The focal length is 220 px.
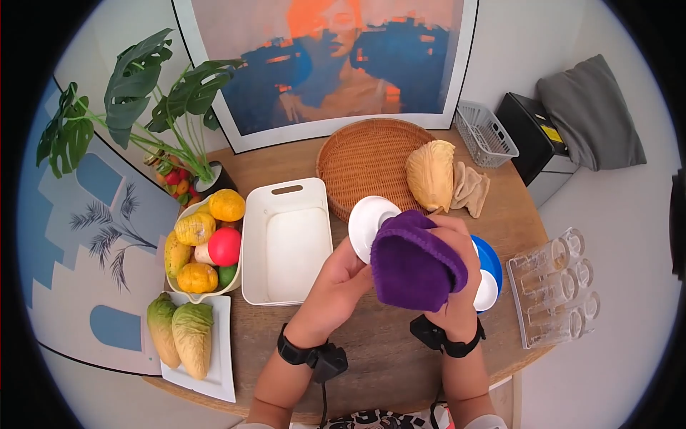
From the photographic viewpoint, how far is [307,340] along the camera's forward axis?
23.1 centimetres

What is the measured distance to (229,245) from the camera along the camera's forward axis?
361 millimetres

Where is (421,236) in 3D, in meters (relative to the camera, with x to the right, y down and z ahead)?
(0.054, 0.009, 0.163)

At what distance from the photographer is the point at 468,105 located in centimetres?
58.5

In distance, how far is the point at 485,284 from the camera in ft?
1.252

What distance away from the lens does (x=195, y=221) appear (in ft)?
1.121

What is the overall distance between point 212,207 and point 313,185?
21.4 centimetres

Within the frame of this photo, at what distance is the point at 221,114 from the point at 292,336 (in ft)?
1.889

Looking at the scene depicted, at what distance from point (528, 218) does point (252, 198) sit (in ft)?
2.310

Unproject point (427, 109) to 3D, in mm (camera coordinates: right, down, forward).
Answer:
(223, -339, 555)

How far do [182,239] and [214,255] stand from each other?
0.075m

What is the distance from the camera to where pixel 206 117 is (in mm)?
508

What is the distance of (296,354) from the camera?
0.765ft

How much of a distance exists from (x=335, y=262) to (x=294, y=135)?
48.9 cm

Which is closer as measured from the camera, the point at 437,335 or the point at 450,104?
the point at 437,335

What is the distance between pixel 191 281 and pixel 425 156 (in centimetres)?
54.8

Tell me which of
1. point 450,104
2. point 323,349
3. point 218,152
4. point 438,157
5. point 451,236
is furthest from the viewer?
point 218,152

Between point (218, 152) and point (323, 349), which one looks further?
point (218, 152)

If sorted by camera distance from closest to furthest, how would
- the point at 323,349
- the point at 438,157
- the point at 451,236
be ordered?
the point at 451,236 < the point at 323,349 < the point at 438,157

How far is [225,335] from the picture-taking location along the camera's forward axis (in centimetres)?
36.1

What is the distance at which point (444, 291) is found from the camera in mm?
160

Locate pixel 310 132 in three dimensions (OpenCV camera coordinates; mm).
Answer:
(-117, -264, 584)

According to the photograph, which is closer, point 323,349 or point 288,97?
point 323,349
